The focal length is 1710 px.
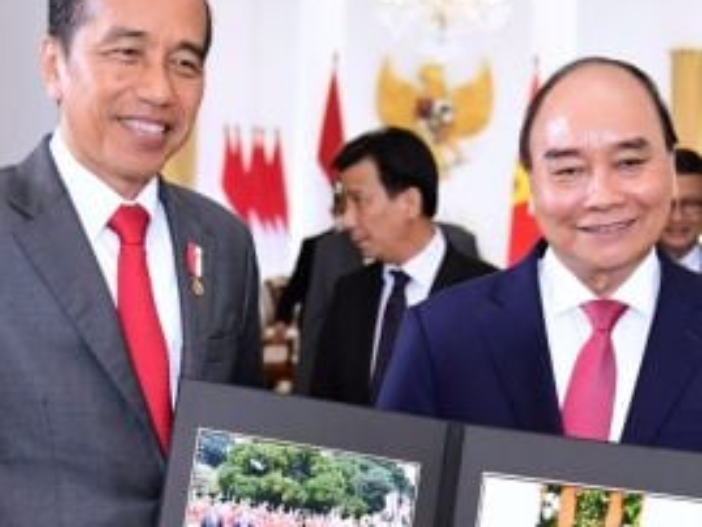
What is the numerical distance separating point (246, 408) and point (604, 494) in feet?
1.41

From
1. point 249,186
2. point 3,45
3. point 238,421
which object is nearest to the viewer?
point 238,421

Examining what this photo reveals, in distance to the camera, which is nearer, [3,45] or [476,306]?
[476,306]

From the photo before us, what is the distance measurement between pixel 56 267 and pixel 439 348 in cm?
52

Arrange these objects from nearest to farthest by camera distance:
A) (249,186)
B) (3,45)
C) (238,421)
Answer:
1. (238,421)
2. (3,45)
3. (249,186)

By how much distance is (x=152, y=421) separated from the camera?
6.68 feet

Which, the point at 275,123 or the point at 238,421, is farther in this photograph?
the point at 275,123

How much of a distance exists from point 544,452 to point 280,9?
17147mm

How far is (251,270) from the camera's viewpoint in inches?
88.1

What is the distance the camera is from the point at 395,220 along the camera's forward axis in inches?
179

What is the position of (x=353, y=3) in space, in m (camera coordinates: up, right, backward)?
(2.88, 0.03, -19.01)

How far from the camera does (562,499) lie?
6.53ft

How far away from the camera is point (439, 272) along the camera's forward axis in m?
4.56

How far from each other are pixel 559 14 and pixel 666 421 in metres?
15.9

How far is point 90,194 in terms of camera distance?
6.84 feet

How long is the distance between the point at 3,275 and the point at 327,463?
43cm

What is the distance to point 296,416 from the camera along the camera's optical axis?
1.99 meters

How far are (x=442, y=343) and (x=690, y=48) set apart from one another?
52.8 feet

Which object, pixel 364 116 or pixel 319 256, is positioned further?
pixel 364 116

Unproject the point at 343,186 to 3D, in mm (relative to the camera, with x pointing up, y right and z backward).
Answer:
(213, -21, -4741)

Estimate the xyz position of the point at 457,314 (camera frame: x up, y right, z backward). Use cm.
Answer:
(-7, 14, -225)

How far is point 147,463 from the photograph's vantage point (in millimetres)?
2022

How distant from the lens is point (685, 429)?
213 centimetres
